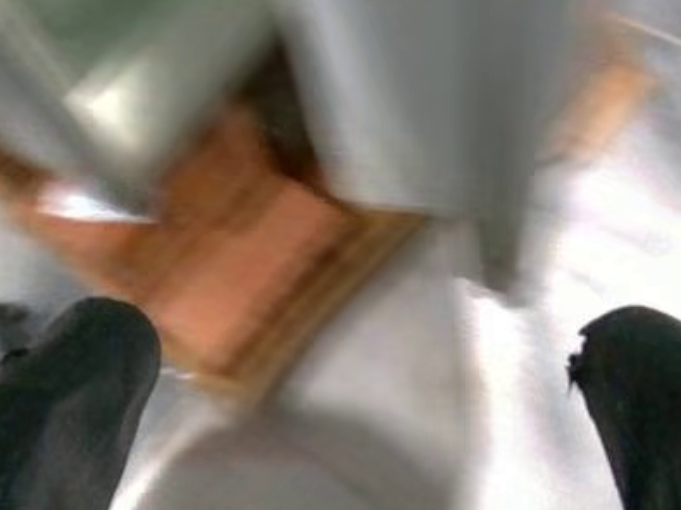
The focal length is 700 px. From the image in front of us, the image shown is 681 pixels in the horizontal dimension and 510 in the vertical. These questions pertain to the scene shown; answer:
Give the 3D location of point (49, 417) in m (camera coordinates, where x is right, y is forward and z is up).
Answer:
(-0.029, 0.067, -0.016)

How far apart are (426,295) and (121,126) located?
0.426m

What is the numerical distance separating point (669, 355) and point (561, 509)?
24.87 inches

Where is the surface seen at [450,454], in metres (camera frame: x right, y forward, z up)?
(0.109, 0.676, -0.197)

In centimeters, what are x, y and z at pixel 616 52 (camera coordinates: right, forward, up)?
(32.5, 84.6, 23.8)

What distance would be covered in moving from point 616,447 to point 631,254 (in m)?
0.747

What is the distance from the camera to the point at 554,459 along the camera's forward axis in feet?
2.190

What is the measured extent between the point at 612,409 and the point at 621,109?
79.0 cm

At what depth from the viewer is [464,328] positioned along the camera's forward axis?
73.9cm

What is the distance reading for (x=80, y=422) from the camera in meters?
0.073

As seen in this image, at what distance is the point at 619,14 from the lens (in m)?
0.806

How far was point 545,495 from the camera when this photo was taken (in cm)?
65.2

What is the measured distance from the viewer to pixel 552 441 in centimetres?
67.5

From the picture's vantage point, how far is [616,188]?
0.821 metres

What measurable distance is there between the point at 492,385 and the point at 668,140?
0.385 m

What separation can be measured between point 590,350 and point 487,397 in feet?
2.052

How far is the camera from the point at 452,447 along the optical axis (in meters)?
0.679

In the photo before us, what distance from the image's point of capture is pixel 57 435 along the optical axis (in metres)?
0.068
